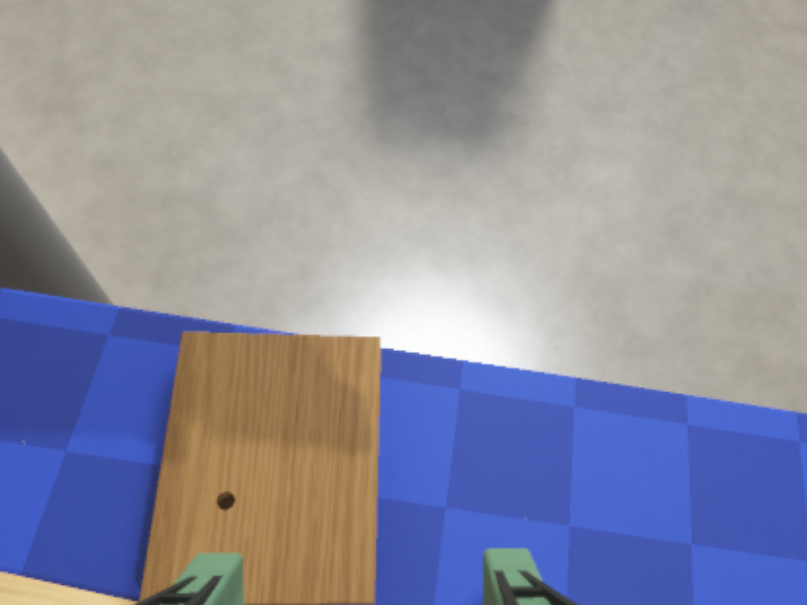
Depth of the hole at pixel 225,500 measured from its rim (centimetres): 0.7
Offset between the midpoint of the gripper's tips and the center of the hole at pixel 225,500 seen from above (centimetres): 5.4
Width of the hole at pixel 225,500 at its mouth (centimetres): 0.6
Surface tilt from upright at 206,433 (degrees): 90
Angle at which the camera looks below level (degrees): 64
